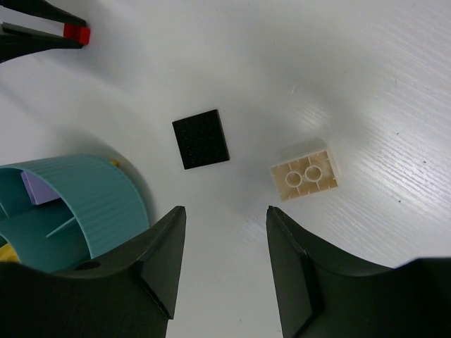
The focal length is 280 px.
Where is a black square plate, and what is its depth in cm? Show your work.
Location: (199, 134)
Opposite edges: (194, 115), (207, 164)
Size in the image = √((207 − 194)² + (164 − 115)²) = 51 px
Physical size ≈ 4.7 cm
Depth = focal length × physical size ÷ size in the image = 280 × 4.7 ÷ 51 = 25.8 cm
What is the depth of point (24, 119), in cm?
33.6
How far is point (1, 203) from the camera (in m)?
0.235
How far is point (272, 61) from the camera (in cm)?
22.8
